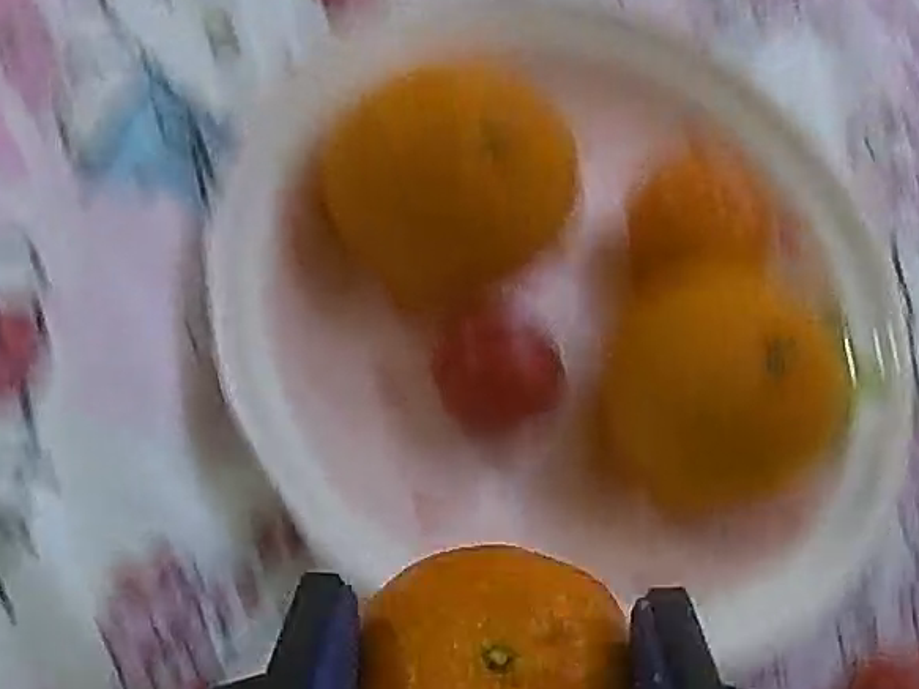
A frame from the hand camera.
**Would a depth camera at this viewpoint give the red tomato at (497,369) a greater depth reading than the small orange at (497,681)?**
yes

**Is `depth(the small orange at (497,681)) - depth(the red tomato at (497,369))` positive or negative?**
negative

